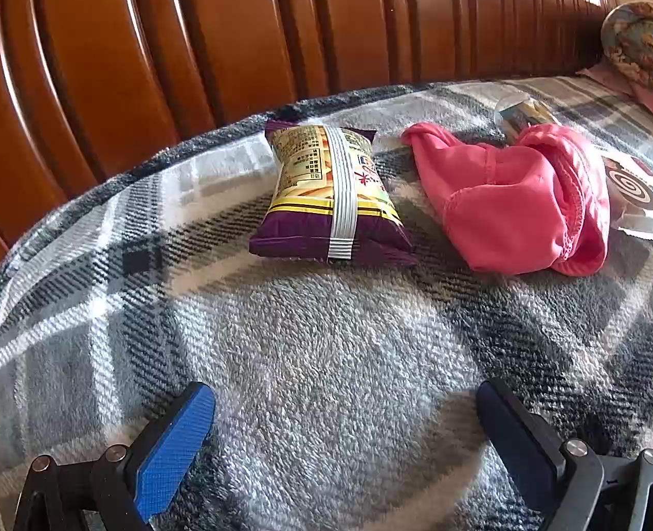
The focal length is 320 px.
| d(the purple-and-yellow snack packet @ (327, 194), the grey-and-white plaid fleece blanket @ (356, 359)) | 6.6 cm |
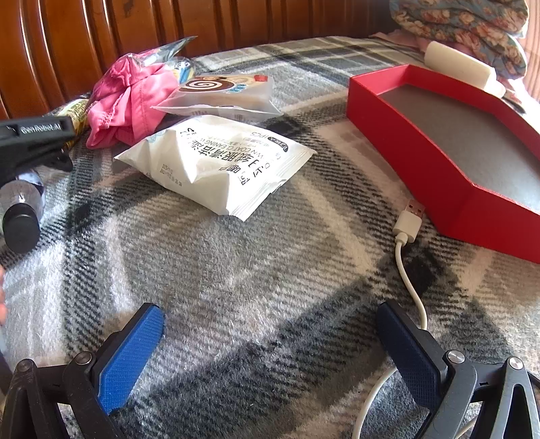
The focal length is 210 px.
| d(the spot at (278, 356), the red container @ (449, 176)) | 13.0 cm |
